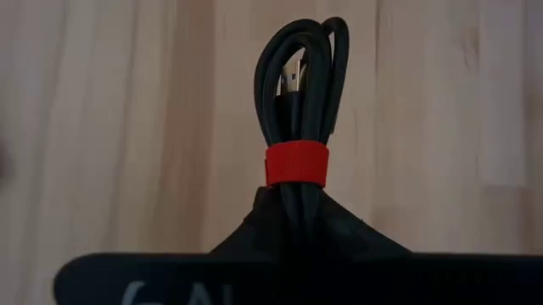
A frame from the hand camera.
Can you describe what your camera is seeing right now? A black cable, folded into loops and held together by a red strap, is in the middle of the view above a pale wooden surface. A metal connector shows inside the loops. Dark gripper parts with some partly visible light lettering run along the bottom edge.
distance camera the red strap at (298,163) About 0.090 m.
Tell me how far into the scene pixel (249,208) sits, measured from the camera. About 0.168 m.
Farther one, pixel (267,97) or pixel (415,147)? Pixel (415,147).
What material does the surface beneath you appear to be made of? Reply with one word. Wood
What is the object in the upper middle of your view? It is a bundled black cable with a metal connector.
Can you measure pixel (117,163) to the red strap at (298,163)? About 0.117 m.
